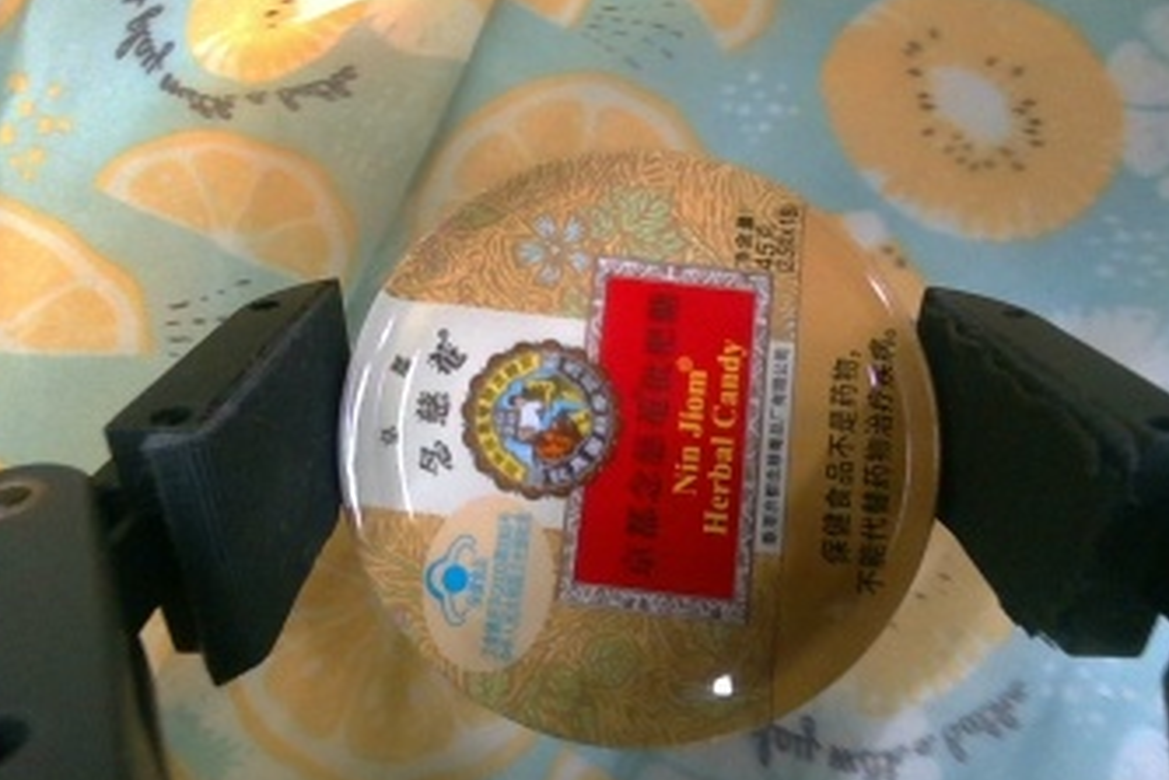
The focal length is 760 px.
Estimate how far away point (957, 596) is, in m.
0.107
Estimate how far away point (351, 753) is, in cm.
10.5
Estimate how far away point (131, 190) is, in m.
0.125
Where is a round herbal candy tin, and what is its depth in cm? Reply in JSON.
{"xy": [642, 438], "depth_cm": 8.0}
